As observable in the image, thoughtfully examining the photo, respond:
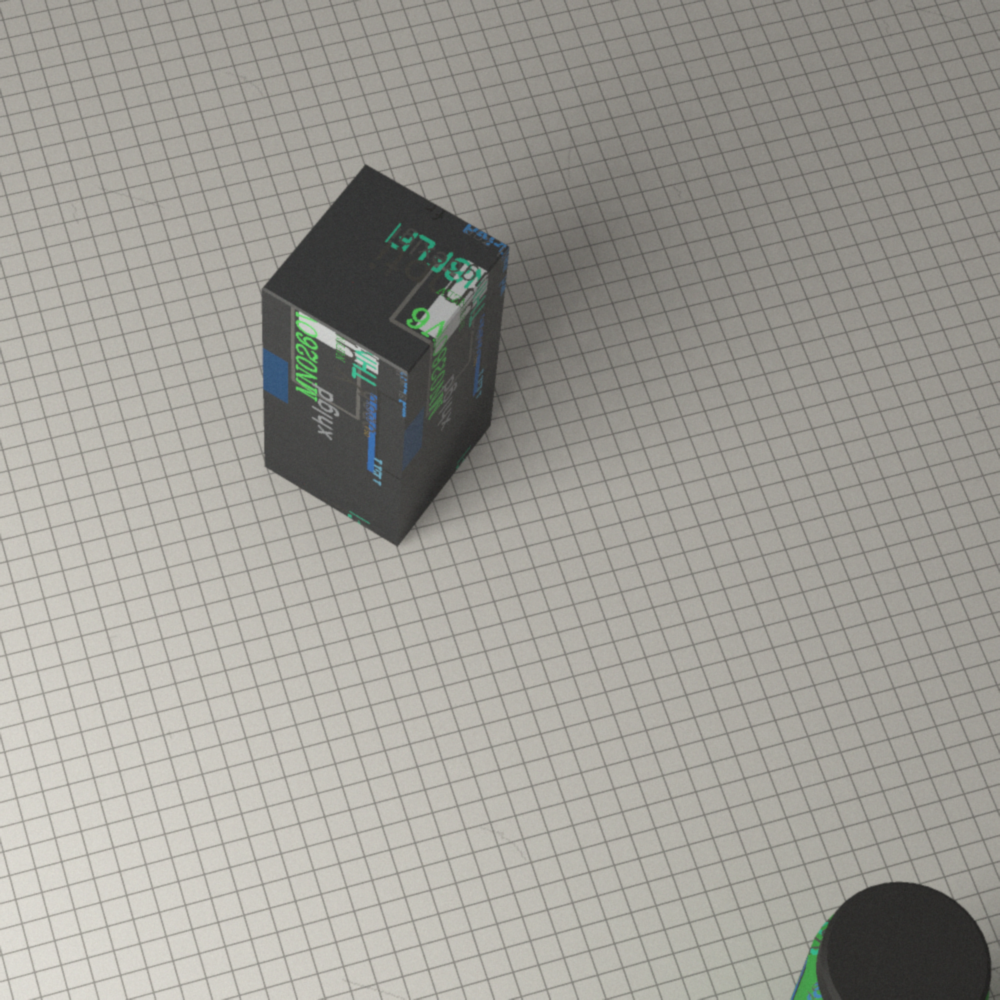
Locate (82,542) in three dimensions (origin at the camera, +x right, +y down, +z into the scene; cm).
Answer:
(-16.7, 1.7, 128.0)

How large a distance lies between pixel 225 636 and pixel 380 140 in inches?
9.76

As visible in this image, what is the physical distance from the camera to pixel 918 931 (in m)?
1.111

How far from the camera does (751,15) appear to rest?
1.427 metres

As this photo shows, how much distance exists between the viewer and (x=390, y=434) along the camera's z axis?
121.3 cm

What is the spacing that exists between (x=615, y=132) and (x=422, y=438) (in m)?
0.224

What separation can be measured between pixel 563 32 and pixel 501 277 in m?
0.240

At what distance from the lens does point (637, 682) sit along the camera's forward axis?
1263 millimetres

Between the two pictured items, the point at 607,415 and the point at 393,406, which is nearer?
the point at 393,406

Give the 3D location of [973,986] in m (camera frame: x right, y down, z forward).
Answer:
(0.163, 0.168, 1.103)

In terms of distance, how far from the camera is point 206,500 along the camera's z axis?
50.86 inches

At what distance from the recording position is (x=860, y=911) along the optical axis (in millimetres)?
1114

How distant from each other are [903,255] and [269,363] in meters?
0.302

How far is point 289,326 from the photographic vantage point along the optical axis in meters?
1.193

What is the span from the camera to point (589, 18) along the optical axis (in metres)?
1.421

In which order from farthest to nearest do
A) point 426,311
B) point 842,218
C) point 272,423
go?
point 842,218
point 272,423
point 426,311

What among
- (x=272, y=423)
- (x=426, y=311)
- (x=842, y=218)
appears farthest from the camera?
(x=842, y=218)

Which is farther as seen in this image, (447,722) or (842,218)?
(842,218)

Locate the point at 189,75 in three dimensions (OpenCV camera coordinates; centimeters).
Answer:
(-13.5, -18.5, 139.4)

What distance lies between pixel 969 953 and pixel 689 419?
299mm

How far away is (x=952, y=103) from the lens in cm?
140.9

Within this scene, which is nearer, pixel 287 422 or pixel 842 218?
pixel 287 422

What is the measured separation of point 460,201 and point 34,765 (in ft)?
1.030
